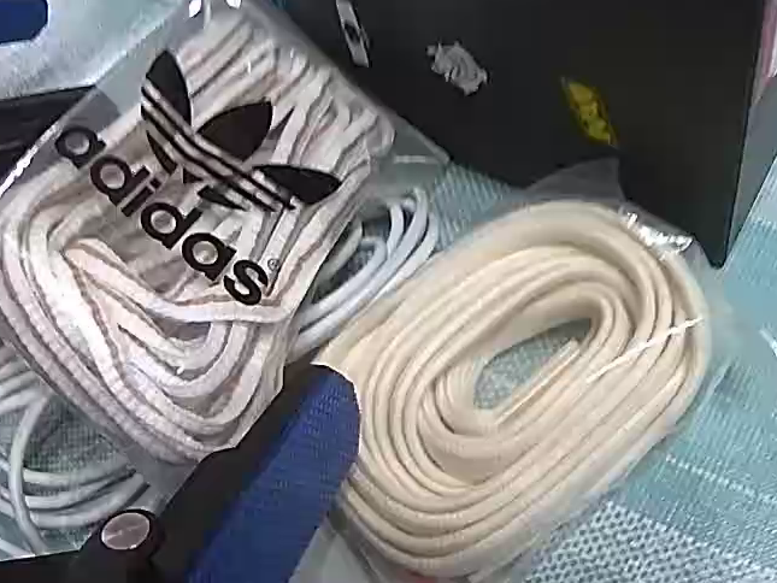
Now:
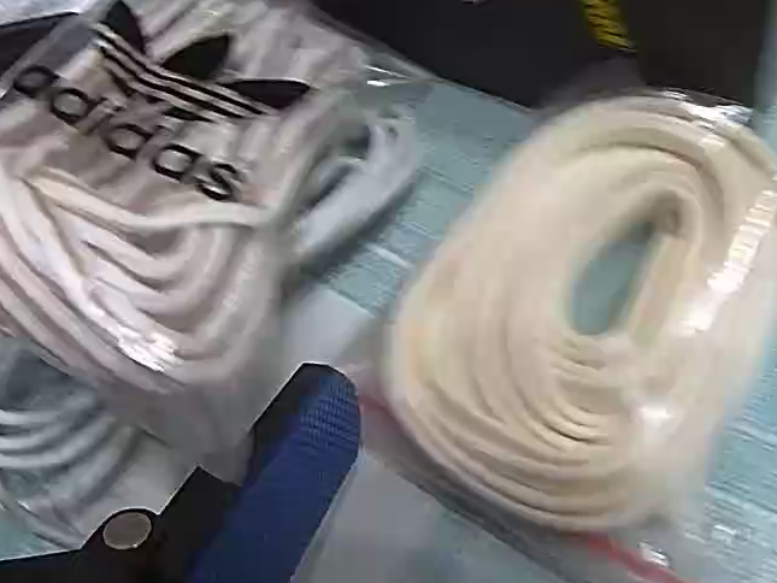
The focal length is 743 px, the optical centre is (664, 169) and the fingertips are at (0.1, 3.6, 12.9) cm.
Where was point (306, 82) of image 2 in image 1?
[333, 172]
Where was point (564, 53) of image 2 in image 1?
[560, 143]
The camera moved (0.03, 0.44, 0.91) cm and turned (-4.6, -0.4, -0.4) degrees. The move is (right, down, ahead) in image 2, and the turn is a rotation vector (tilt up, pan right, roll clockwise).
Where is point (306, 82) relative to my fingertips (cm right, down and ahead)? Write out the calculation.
Match in image 1: (333, 172)
Lens distortion: too large to triangulate
Estimated depth ≈ 12.1 cm
Right of the camera ≈ -6.4 cm
Down from the camera ≈ -1.6 cm
Offset = (right, down, depth) − fingertips = (-6.4, -1.6, 12.1) − (0.1, 3.6, 12.9) = (-6.5, -5.2, -0.8) cm
Is that point where the fingertips would close? no
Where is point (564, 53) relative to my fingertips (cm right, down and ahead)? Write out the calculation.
Match in image 1: (560, 143)
Lens distortion: small
Corrected for the turn = (560, 143) rotated by (4.6, 0.4, 0.4) degrees = (565, 82)
Disparity in y = 82 − 53 = 29 px
Pixels from centre = 82 − 169 = -87 px
Depth = (focal length × move down − pixels from centre × move ahead) / disparity = (743 × 0.44 − (-87) × 0.91) / 29 = (326.92 − (-79.17)) / 29 = 406.09 / 29 = 14.0 cm
Right of the camera = (x − centre x) × depth / focal length = (564 − 664) × 14.0 / 743 = -1.9 cm
Down from the camera = (y − centre y) × depth / focal length = (53 − 169) × 14.0 / 743 = -2.2 cm
Offset = (right, down, depth) − fingertips = (-1.9, -2.2, 14.0) − (0.1, 3.6, 12.9) = (-2.0, -5.8, 1.1) cm
Is that point where the fingertips would close? no
